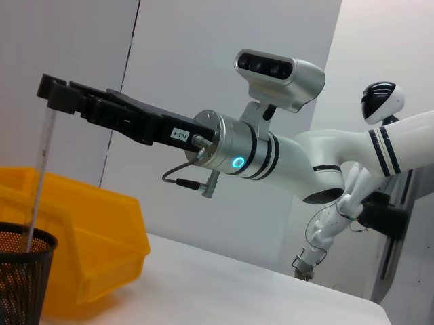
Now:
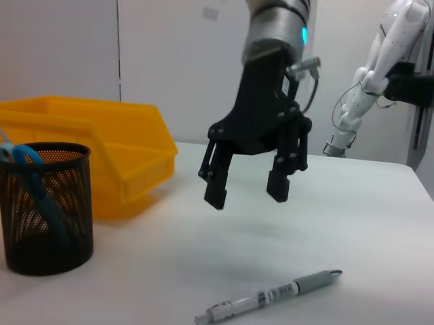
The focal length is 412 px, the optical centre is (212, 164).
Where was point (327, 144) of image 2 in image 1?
[297, 257]
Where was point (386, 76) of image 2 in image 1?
[361, 202]
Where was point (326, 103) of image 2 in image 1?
[301, 216]
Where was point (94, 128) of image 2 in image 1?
[68, 217]
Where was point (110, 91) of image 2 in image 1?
[93, 171]
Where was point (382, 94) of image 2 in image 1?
[356, 219]
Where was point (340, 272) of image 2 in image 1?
out of view
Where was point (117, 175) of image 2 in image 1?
[80, 271]
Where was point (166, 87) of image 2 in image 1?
[151, 176]
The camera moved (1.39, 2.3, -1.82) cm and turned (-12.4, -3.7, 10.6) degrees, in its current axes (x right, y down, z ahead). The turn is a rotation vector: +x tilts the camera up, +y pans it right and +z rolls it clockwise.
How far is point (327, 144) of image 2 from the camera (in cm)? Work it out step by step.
Same point in image 1: (297, 257)
Lens distortion: small
Corrected for the turn = (297, 257) rotated by (12.4, 3.7, -10.6) degrees = (331, 148)
Disparity in x = 331 - 327 = 4 px, too small to triangulate
Depth by eye ≈ 217.7 cm
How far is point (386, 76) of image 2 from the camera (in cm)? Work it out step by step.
Same point in image 1: (361, 202)
Lens distortion: small
Corrected for the turn = (361, 202) rotated by (12.4, 3.7, -10.6) degrees = (390, 81)
Disparity in y = 81 - 76 = 5 px, too small to triangulate
Depth by eye ≈ 191.6 cm
